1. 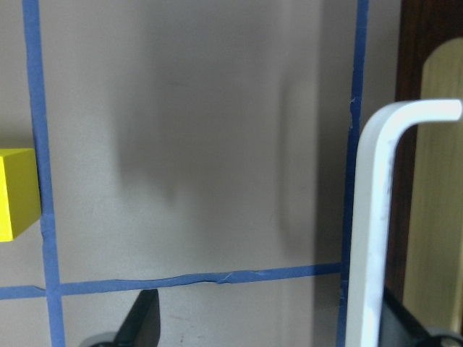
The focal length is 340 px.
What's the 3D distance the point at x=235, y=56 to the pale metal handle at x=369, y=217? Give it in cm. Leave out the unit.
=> 16.3
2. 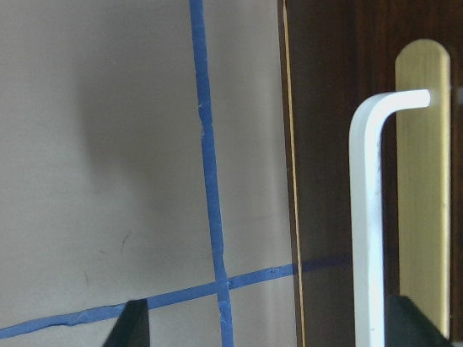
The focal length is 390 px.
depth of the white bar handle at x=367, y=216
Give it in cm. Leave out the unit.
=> 16.1
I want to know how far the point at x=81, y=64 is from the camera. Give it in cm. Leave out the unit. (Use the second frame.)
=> 27.0
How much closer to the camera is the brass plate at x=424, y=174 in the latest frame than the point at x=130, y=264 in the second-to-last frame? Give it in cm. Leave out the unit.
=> 9.8
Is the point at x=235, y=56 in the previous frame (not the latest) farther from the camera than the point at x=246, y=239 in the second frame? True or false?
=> False
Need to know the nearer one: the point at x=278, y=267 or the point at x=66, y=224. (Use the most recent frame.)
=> point at x=66, y=224
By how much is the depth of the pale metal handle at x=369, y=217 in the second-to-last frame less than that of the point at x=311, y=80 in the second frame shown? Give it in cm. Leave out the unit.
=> 12.2
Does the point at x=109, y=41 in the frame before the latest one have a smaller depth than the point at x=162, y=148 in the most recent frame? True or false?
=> True
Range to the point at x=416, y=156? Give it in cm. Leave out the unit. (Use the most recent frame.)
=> 16.9
